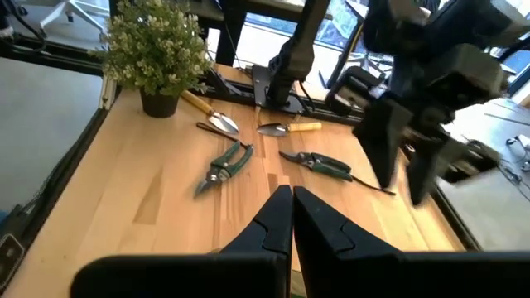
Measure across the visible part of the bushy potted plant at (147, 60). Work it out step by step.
True span ≈ 16.7 cm
Edges: (123, 85), (191, 15)
Span in pixels = √((191 - 123)² + (85 - 15)²) = 98 px
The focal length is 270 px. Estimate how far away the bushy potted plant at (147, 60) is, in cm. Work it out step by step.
Depth = focal length × true span / span in pixels = 270 × 16.7 / 98 = 46.0 cm
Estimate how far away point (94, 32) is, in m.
2.348
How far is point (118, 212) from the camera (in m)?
0.387
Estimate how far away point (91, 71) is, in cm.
58.7
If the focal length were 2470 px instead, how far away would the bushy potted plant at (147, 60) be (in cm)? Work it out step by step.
Depth = focal length × true span / span in pixels = 2470 × 16.7 / 98 = 420.9 cm
